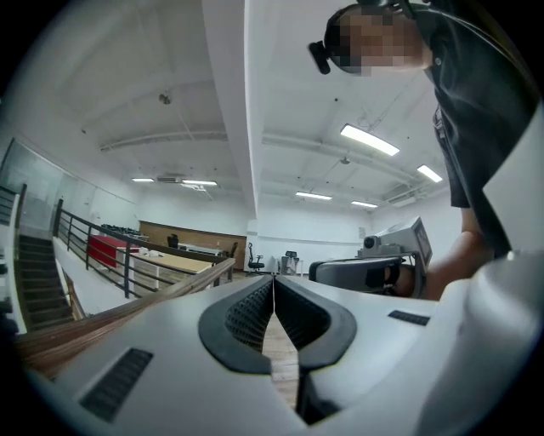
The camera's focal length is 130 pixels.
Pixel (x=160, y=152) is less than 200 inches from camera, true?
Yes.

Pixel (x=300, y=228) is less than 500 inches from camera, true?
Yes.

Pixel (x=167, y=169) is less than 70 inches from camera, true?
No.

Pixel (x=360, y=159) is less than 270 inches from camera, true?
Yes.

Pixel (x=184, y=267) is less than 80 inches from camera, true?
Yes.

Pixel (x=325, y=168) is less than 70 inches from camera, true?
No.

